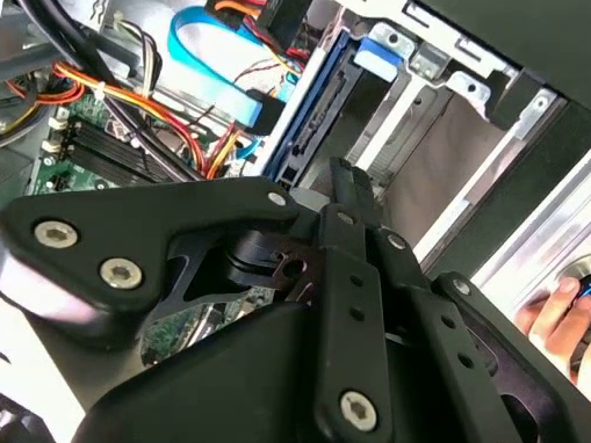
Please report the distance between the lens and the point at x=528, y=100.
16.2 centimeters

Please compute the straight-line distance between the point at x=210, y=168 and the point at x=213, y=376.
23.4 centimeters

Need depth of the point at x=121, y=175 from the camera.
36.0 centimeters

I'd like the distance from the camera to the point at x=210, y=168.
29.1 centimeters

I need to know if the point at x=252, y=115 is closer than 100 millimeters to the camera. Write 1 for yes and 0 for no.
0

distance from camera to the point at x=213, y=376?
6.8 centimeters

